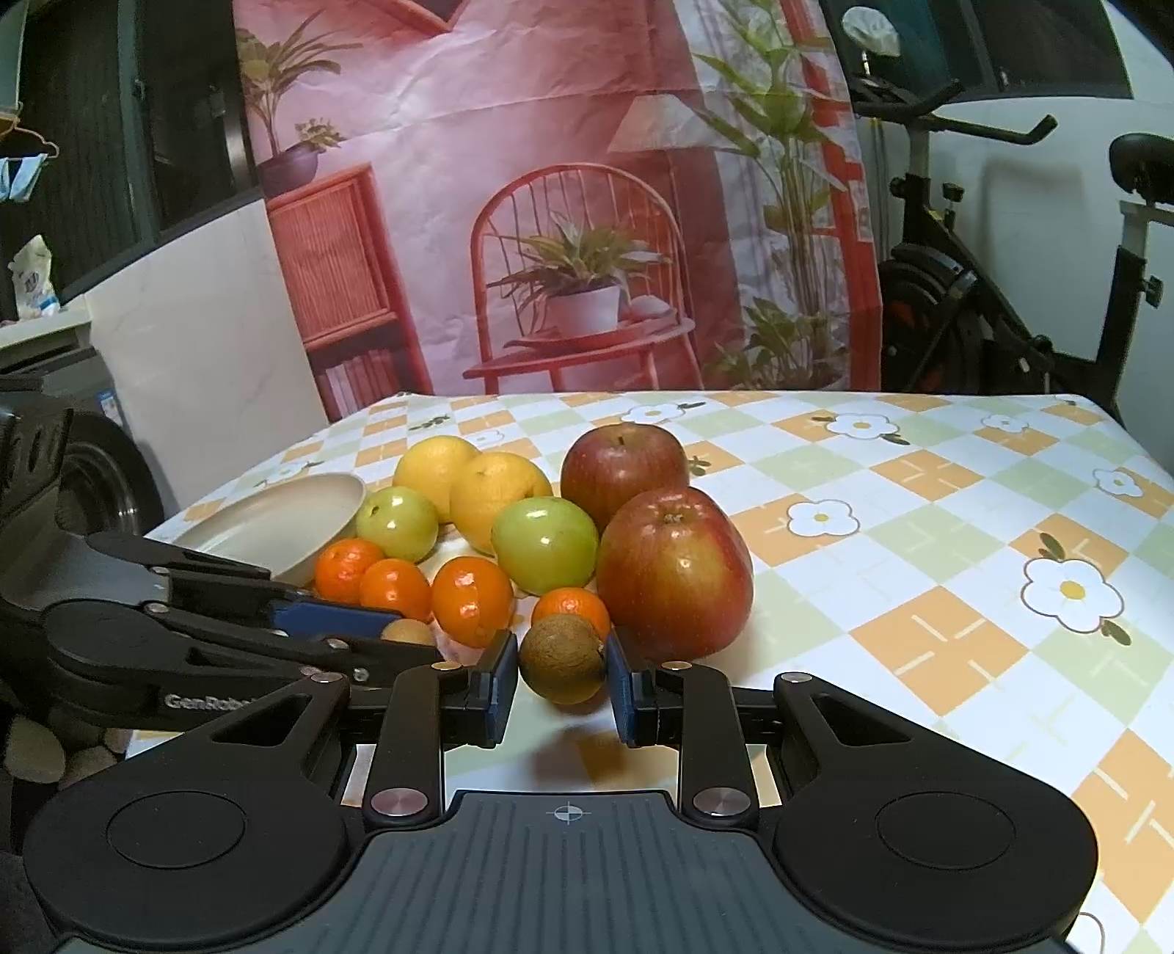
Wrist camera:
The real-world width of the red apple at pixel (x=674, y=577) is close to 5.4 centimeters.
Looking through the camera, the yellow citrus fruit at pixel (x=499, y=478) is about 27.3 centimeters away.
Out of the exercise bike at pixel (x=952, y=336) and the red apple at pixel (x=674, y=577), closest to the camera is the red apple.
